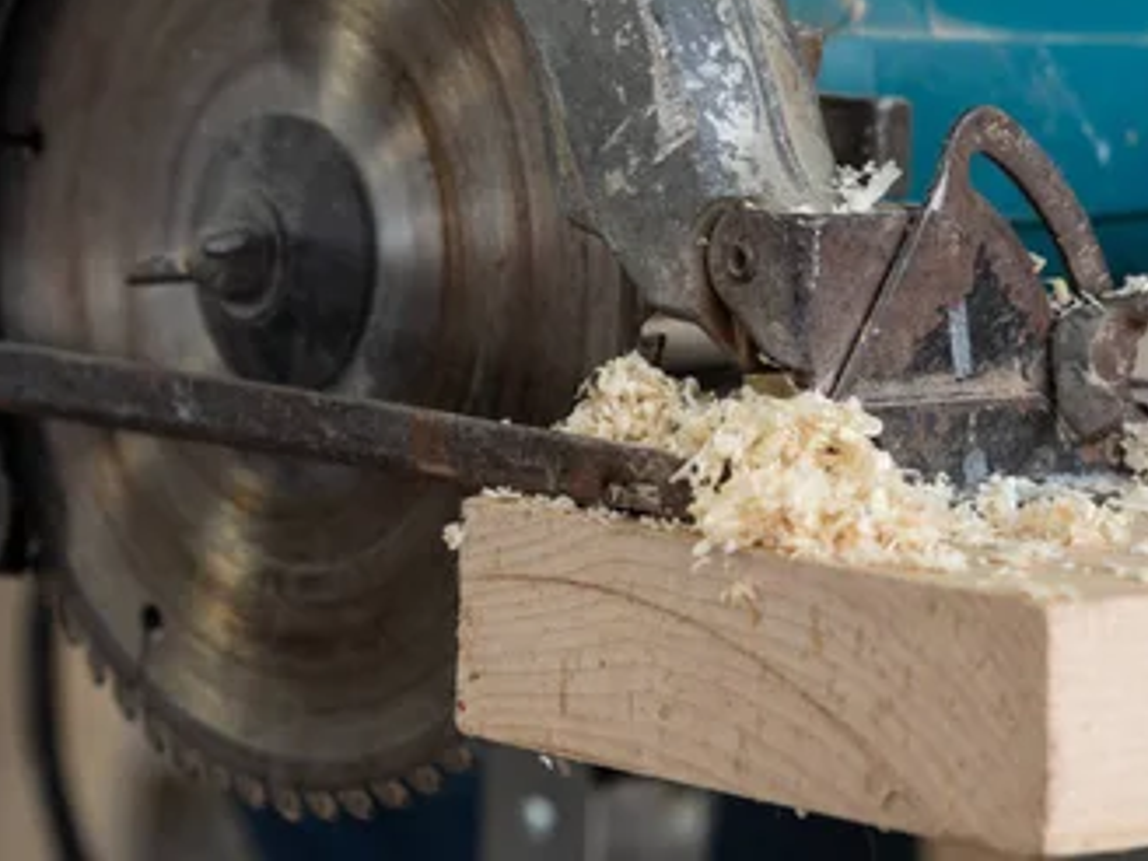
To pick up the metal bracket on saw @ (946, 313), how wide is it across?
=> About 6.7 cm
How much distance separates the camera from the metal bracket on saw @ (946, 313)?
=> About 72.9 cm
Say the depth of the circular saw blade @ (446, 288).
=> About 79.5 cm
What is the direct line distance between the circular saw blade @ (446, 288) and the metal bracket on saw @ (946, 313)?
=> About 10.6 cm
